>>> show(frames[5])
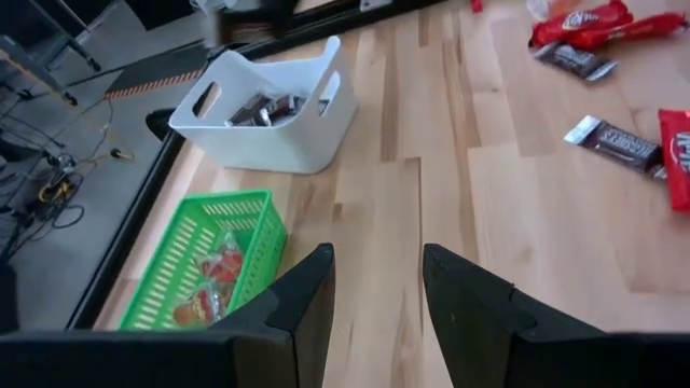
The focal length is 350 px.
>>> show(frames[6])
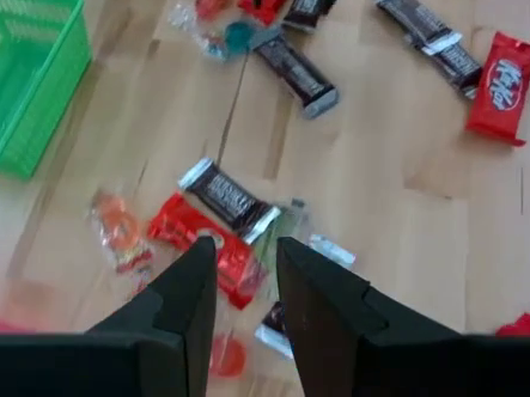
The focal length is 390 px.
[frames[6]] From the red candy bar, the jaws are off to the right as seen in the photo.
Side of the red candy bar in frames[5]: right.
